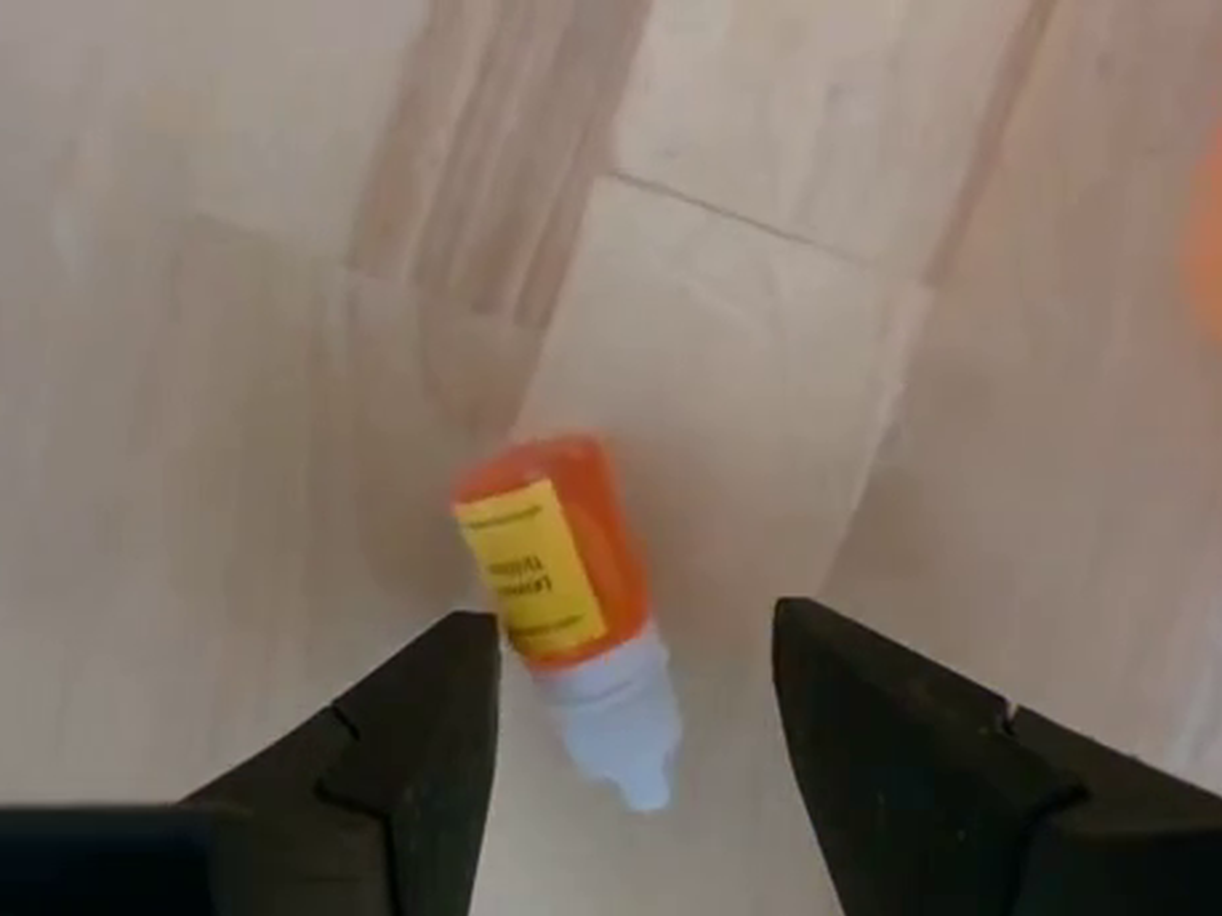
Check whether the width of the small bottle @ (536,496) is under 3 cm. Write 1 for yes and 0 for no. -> 1
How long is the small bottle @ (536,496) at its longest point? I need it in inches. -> 2.0 in.
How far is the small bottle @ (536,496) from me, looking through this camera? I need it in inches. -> 3.9 in.
